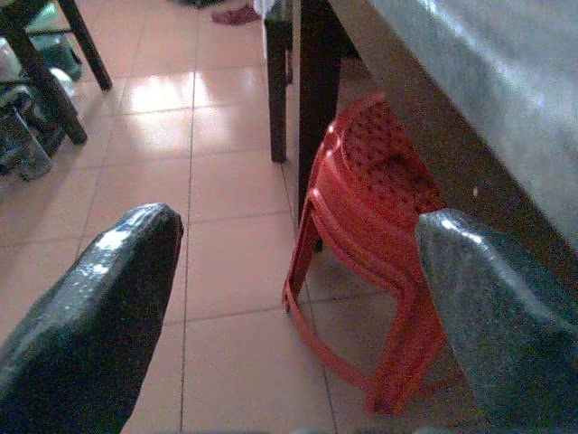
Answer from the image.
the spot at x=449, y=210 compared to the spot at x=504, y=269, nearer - the spot at x=504, y=269
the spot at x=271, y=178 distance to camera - 111.3 centimetres
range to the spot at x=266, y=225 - 99.3 centimetres
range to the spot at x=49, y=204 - 105.5 centimetres
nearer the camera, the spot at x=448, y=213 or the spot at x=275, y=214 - the spot at x=448, y=213
